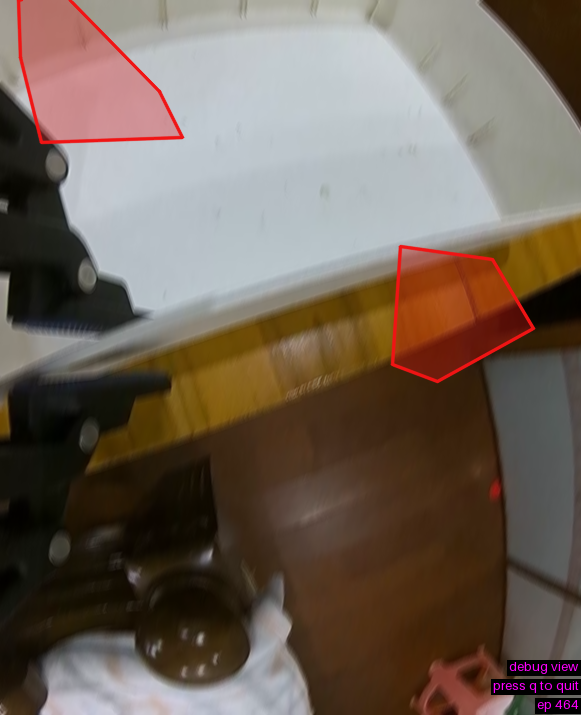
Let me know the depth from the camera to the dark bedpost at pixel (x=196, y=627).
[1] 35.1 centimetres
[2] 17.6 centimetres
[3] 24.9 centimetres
[3] 24.9 centimetres
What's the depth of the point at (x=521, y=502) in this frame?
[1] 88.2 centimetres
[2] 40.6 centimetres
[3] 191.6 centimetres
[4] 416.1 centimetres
[1] 88.2 centimetres
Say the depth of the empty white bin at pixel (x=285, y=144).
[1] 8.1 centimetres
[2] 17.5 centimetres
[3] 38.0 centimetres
[2] 17.5 centimetres
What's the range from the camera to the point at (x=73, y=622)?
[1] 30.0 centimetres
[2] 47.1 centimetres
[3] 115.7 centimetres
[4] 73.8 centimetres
[1] 30.0 centimetres
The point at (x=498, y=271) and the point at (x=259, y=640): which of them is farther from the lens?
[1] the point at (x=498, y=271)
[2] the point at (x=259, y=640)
[2] the point at (x=259, y=640)
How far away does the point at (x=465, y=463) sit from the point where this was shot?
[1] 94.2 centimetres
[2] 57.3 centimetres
[1] 94.2 centimetres
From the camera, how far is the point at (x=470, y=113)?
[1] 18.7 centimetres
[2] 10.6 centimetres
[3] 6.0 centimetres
[1] 18.7 centimetres
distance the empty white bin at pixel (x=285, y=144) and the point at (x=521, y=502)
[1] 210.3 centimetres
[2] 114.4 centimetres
[2] 114.4 centimetres
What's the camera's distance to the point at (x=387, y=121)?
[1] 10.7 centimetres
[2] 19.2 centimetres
[2] 19.2 centimetres
